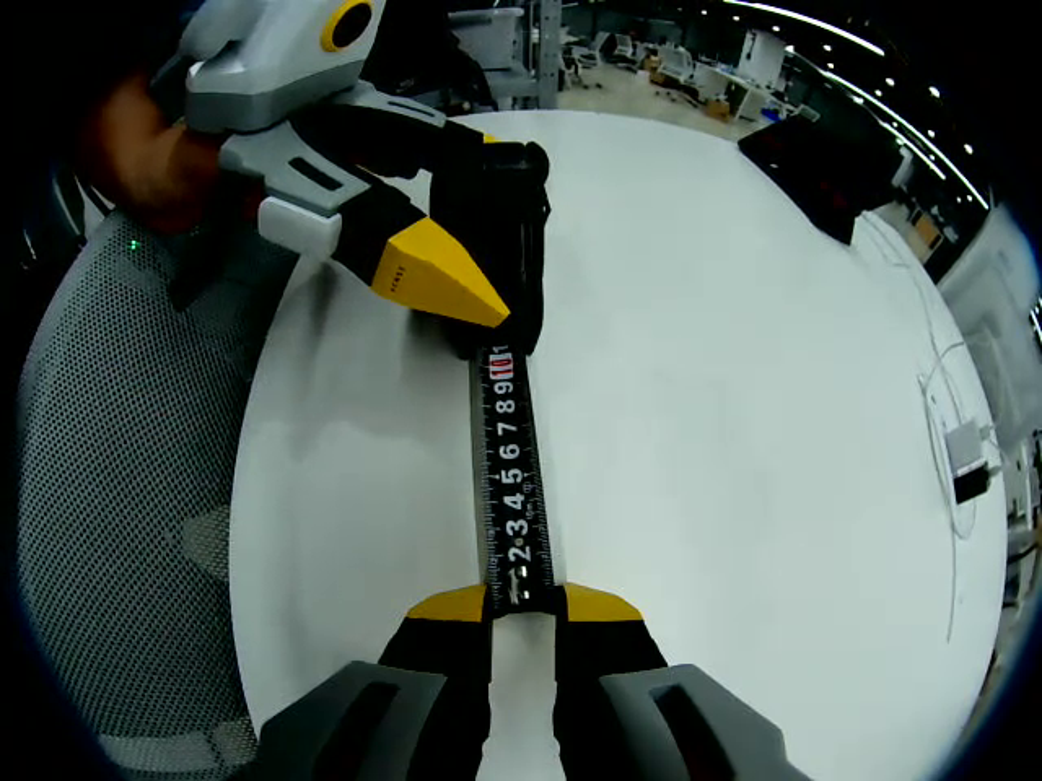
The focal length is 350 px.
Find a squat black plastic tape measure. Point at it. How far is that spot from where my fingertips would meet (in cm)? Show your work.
Where the fingertips would meet: pixel (534, 571), depth: about 12.5 cm
Squat black plastic tape measure: pixel (518, 568), depth: about 10.9 cm
Ahead = object depth - fingertip depth = 10.9 - 12.5 = -1.6 cm
Right of the fingertips: about -0.6 cm
Down from the fingertips: about -0.9 cm
Distance = sqrt(ahead^2 + right^2 + down^2) = sqrt((-1.6)^2 + (-0.6)^2 + (-0.9)^2) = 1.9 cm
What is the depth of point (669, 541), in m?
0.13
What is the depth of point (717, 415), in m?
0.16
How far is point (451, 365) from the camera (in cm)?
16.7
